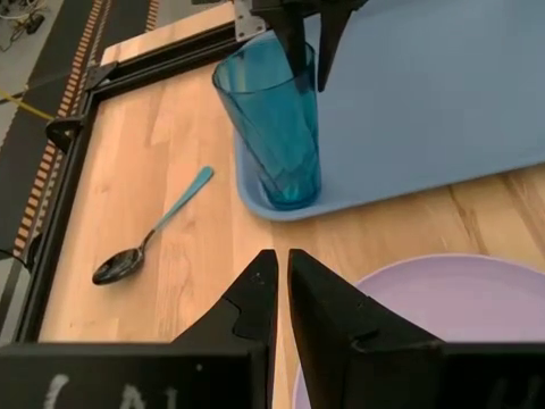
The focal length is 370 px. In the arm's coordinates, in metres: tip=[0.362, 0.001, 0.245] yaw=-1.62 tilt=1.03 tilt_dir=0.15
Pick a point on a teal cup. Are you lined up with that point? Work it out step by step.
Teal cup: pixel (274, 125)
Spot straight below the gripper: (360, 408)
Offset right in the image ~ -0.023 m
Offset up in the image ~ 0.193 m
Image right, in the arm's axes = (cos(yaw), sin(yaw)) = (cos(-1.62), sin(-1.62)) = (-0.049, -0.999)
Image up, in the arm's axes = (-sin(yaw), cos(yaw)) = (0.999, -0.049)
Move = offset right * image right + offset up * image up = -0.023 * (-0.049, -0.999) + 0.193 * (0.999, -0.049) = (0.194, 0.014) m
Goal = tip + move = (0.362, 0.001) + (0.194, 0.014) = (0.556, 0.015) m
Distance to move = sqrt(0.194**2 + 0.014**2) = 0.195 m
Lined up (within 0.02 m)? 0.195 >= 0.02, so no
